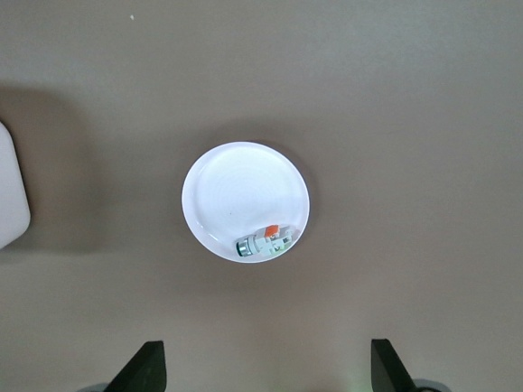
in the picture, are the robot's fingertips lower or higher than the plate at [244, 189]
lower
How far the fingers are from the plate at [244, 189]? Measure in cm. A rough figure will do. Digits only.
36
